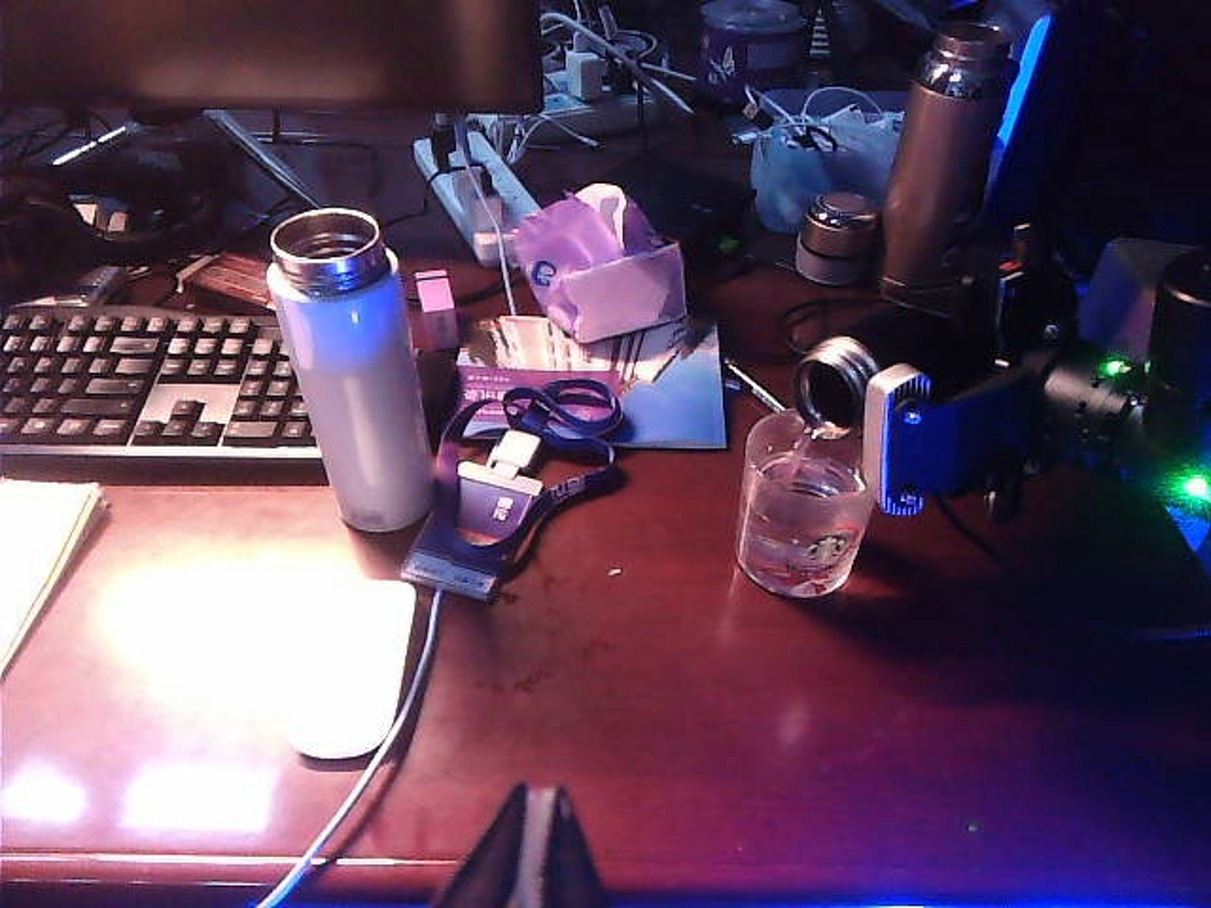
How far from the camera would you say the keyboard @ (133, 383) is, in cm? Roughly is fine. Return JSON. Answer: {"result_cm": 61}
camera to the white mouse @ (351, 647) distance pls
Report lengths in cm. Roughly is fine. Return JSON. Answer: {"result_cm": 49}
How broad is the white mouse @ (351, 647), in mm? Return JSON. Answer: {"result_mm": 65}
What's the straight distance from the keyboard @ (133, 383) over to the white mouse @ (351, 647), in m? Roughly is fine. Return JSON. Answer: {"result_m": 0.28}
